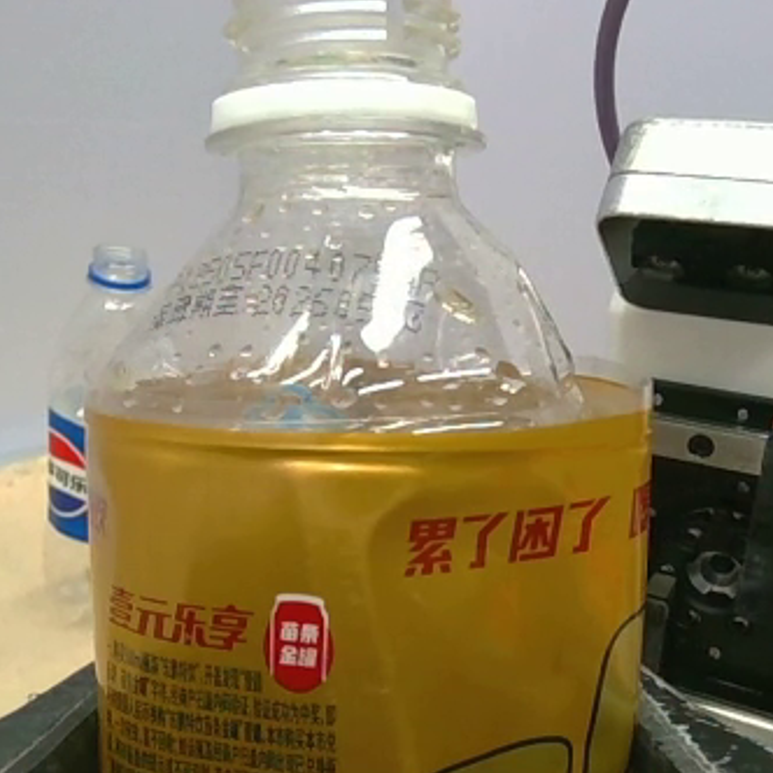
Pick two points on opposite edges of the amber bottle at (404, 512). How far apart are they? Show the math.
Actual span ~ 5.9 cm
Edges: (91, 512), (646, 512)
Apparent span = 646 - 91 = 555 px
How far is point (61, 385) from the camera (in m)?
0.48
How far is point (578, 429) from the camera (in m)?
0.09
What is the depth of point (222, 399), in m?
0.09
